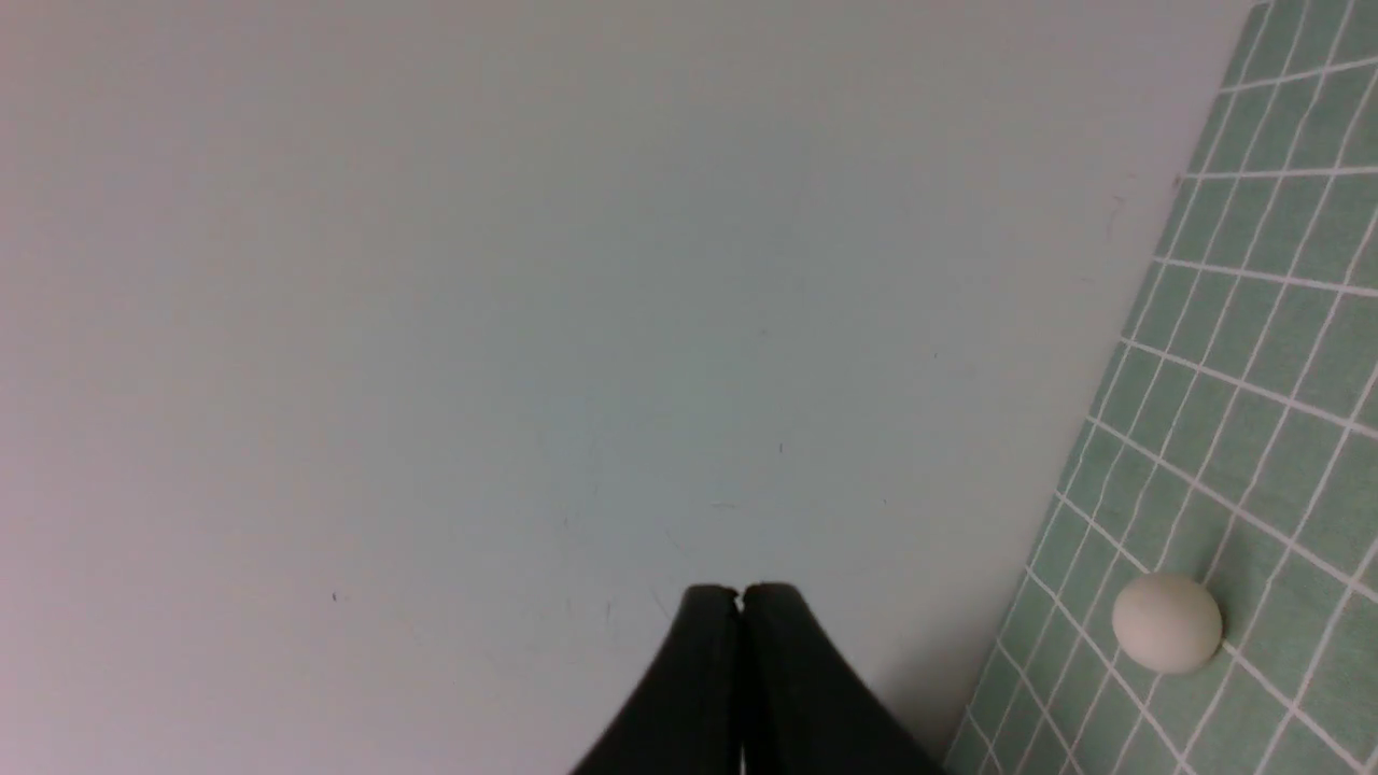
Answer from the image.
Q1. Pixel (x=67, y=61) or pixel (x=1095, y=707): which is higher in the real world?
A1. pixel (x=67, y=61)

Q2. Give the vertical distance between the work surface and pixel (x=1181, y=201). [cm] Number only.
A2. 0.0

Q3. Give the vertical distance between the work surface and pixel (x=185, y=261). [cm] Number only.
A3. 51.0

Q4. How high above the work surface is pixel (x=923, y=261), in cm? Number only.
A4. 12.6

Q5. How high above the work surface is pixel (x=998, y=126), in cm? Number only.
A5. 11.3

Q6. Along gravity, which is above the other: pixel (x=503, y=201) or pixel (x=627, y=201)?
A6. pixel (x=503, y=201)

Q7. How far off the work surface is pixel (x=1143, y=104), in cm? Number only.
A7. 3.9

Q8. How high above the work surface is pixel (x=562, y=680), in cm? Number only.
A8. 24.5

